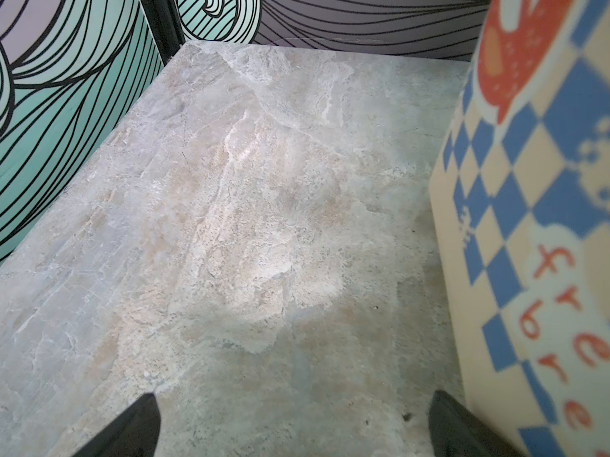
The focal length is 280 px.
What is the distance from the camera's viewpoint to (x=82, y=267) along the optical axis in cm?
18.5

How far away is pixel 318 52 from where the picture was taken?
35.7 centimetres

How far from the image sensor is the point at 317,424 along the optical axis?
137 millimetres

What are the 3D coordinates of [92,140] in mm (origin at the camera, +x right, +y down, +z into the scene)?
(-235, -90, 304)

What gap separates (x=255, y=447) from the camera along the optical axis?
0.131 metres

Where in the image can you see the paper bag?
(574,212)

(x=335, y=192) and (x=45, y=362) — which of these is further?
(x=335, y=192)

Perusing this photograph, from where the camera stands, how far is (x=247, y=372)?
0.150 meters

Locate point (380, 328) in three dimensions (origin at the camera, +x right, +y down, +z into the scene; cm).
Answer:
(4.4, 5.6, 16.6)

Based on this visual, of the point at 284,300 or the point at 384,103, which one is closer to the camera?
the point at 284,300

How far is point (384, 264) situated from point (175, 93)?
0.276m

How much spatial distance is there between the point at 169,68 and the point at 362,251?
311mm

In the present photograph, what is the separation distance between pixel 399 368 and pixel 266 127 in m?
0.221

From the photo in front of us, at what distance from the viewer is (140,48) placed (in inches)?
14.16

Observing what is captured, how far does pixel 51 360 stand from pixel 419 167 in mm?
286

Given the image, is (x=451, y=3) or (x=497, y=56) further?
(x=451, y=3)

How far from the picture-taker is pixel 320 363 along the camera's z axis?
0.153m

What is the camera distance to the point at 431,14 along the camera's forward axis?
0.342 meters
